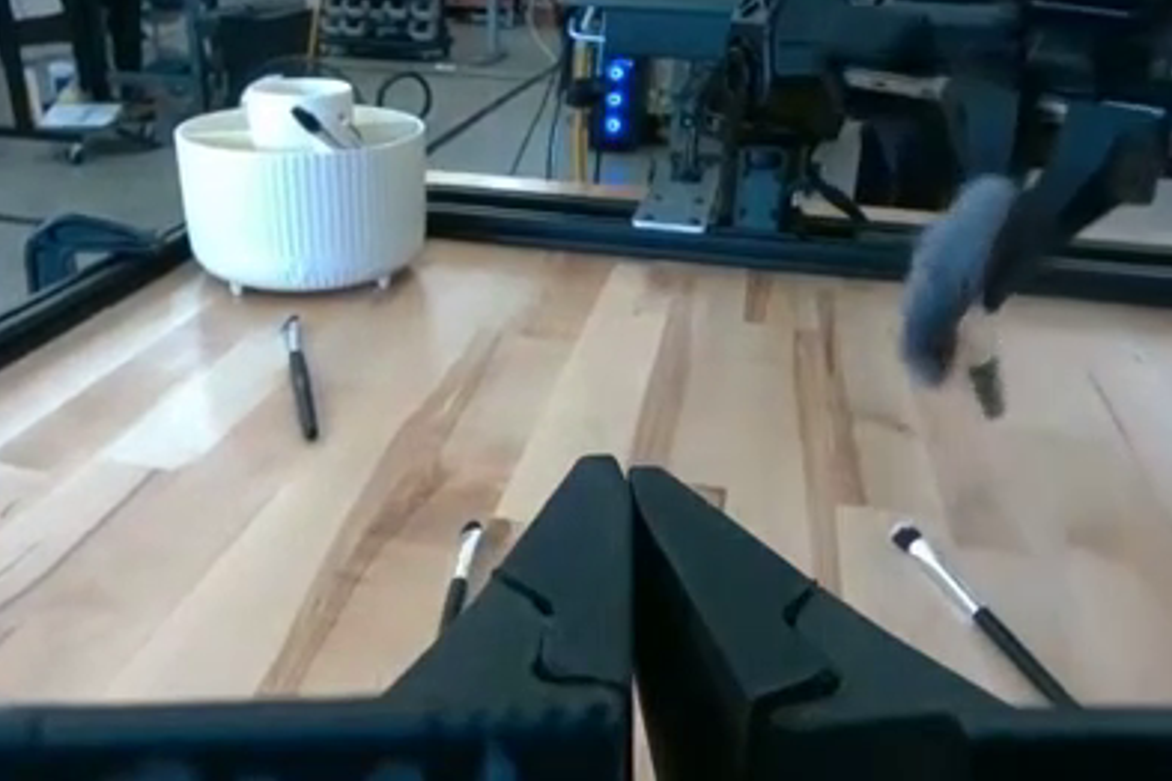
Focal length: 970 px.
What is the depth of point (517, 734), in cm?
3.6
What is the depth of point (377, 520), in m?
0.37
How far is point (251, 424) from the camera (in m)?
0.44
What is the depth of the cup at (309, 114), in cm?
56.2
